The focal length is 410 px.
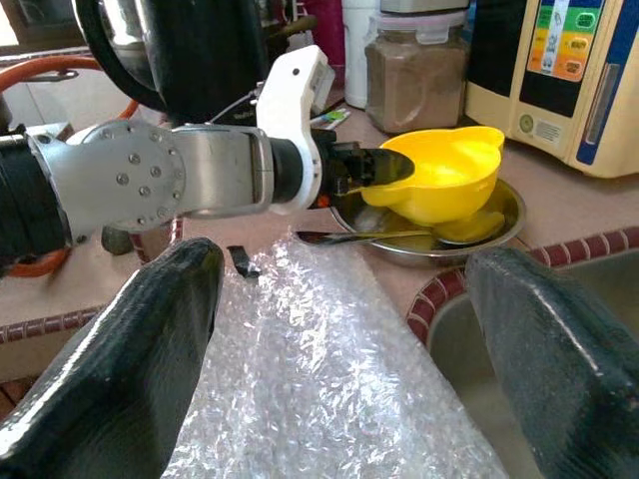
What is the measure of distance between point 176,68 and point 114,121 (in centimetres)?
32.2

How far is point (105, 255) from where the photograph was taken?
558mm

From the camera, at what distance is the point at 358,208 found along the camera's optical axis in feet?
1.149

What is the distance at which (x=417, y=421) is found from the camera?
168 millimetres

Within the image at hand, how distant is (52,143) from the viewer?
0.184 meters

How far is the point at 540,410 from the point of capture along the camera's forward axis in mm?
70

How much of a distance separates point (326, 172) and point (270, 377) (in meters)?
0.140

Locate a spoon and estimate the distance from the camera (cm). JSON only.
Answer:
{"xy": [380, 237], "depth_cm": 30.3}

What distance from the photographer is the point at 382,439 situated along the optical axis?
166 mm

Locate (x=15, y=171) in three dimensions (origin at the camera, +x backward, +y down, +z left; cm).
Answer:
(-17.3, -2.7, 13.0)

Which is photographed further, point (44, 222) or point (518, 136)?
point (518, 136)

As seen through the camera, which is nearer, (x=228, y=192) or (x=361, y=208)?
(x=228, y=192)

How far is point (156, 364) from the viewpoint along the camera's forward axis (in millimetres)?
63

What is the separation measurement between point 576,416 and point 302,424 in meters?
0.146

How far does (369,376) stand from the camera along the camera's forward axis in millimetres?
190

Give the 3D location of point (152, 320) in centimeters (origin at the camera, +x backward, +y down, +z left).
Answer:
(-6.5, 1.4, 2.7)

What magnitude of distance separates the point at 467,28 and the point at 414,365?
0.446 metres

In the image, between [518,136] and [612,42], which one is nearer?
[612,42]
